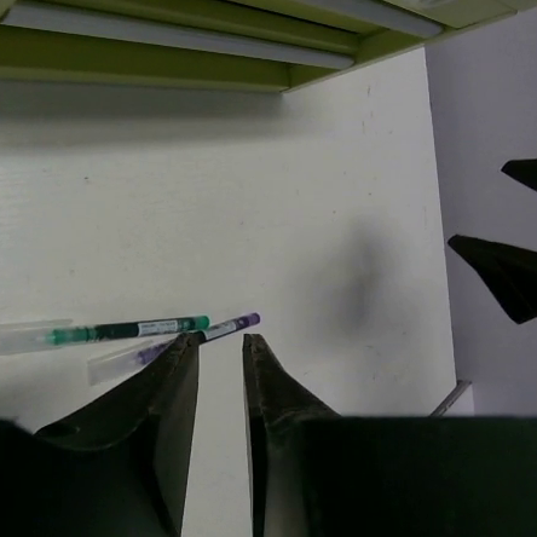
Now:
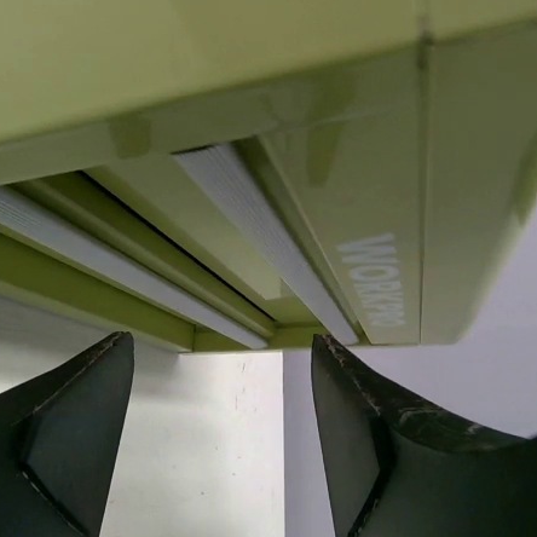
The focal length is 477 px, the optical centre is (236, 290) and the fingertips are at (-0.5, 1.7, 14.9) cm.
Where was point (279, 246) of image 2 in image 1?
out of view
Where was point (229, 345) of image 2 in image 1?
[320, 72]
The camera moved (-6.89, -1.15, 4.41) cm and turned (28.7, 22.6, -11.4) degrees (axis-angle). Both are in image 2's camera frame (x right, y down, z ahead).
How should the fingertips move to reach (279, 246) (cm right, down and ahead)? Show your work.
In image 1: out of view, so can't triangulate
Depth by eye ≈ 14.8 cm
Right of the camera = (x - centre x) * depth / focal length = (279 - 236) * 14.8 / 477 = 1.3 cm
Down from the camera = (y - centre y) * depth / focal length = (246 - 290) * 14.8 / 477 = -1.4 cm
From the fingertips = (right, down, depth) - fingertips = (1.3, -1.4, 14.8) - (-0.5, 1.7, 14.9) = (1.8, -3.1, -0.1) cm
Between the fingers? no
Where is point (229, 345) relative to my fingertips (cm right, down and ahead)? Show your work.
In image 1: (320, 72)
Lens distortion: small
With the camera's turn undone = (320, 72) rotated by (-28.7, -22.6, 11.4) degrees = (143, 326)
Parallax in x = 143 - 229 = -86 px
Pixels from centre = 143 - 236 = -93 px
Depth = (focal length * move right - pixels from centre * move ahead) / parallax = (477 * (-6.89) - (-93) * 4.41) / (-86) = (-3286.53 - (-410.13)) / (-86) = -2876.4 / (-86) = 33.4 cm
Right of the camera = (x - centre x) * depth / focal length = (229 - 236) * 33.4 / 477 = -0.5 cm
Down from the camera = (y - centre y) * depth / focal length = (345 - 290) * 33.4 / 477 = 3.9 cm
From the fingertips = (right, down, depth) - fingertips = (-0.5, 3.9, 33.4) - (-0.5, 1.7, 14.9) = (0.0, 2.2, 18.5) cm
Between the fingers? no
